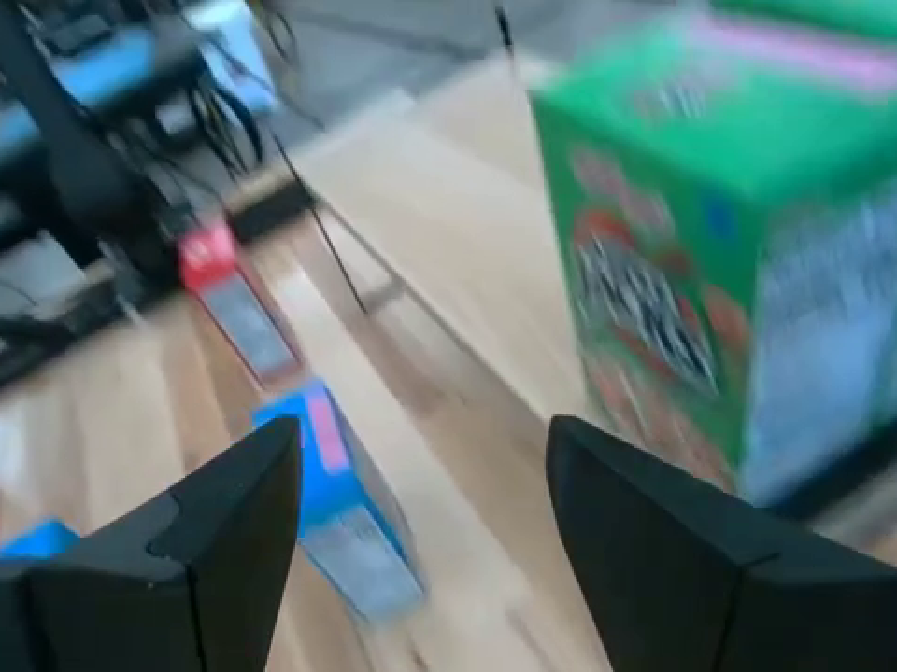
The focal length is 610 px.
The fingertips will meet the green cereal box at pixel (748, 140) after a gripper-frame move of 6cm right, 5cm up and 2cm forward.
